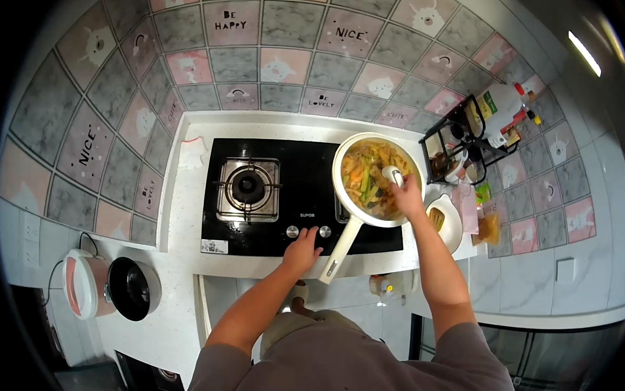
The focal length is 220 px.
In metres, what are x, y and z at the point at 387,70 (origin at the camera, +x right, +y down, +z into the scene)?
(0.221, -0.377, 0.536)

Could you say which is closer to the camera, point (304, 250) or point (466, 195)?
point (304, 250)

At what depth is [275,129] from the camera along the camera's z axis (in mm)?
790

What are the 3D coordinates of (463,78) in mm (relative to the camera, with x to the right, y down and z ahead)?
(491, -389, 499)

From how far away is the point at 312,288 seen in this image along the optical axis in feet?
4.41

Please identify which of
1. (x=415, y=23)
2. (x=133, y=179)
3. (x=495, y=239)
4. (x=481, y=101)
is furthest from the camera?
(x=495, y=239)

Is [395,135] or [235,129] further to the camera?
[395,135]

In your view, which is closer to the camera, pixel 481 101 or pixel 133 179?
pixel 133 179

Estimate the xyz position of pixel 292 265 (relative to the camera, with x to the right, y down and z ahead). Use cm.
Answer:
(-4.6, 16.0, 47.1)

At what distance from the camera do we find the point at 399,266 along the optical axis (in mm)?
728

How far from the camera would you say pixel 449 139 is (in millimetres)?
707

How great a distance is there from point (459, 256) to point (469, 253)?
0.06 metres

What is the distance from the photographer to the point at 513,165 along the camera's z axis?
0.62m

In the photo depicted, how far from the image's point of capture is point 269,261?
0.67m

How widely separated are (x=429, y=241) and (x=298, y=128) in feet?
2.00

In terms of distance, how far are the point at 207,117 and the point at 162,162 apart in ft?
0.84

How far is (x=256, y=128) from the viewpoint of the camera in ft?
2.54

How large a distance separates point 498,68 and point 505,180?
0.51 metres

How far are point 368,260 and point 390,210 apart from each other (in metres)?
0.21

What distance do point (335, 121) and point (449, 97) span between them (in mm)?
455

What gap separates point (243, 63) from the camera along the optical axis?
20.39 inches

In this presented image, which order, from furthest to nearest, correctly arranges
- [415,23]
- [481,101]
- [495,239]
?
[495,239] → [481,101] → [415,23]

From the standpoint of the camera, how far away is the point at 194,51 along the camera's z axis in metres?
0.43
